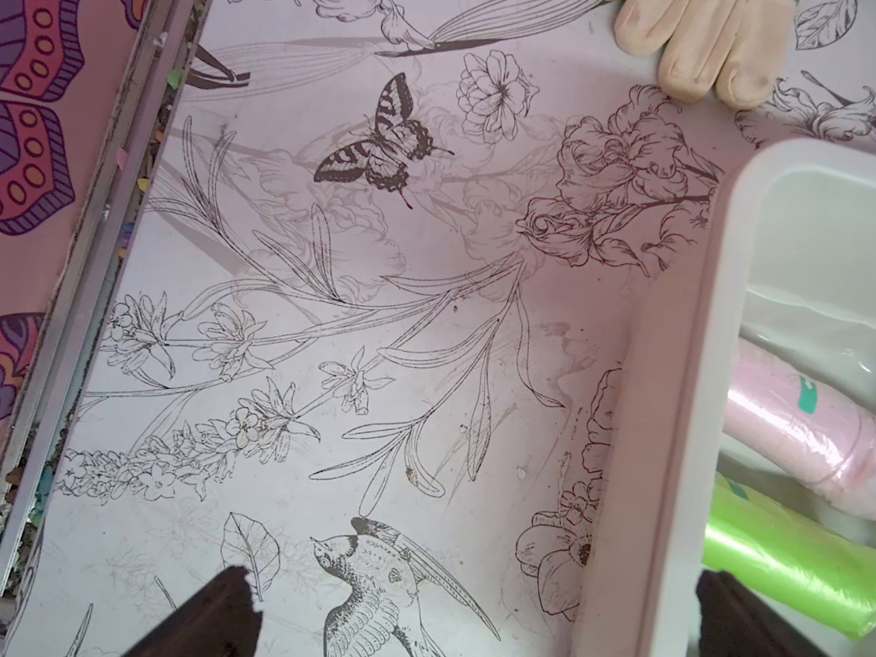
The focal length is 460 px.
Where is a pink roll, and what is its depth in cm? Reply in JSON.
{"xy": [790, 417], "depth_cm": 25.1}
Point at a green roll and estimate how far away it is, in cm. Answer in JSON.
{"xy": [831, 577], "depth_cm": 23.8}
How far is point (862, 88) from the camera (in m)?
0.325
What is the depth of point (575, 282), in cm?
29.9
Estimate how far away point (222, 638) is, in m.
0.082
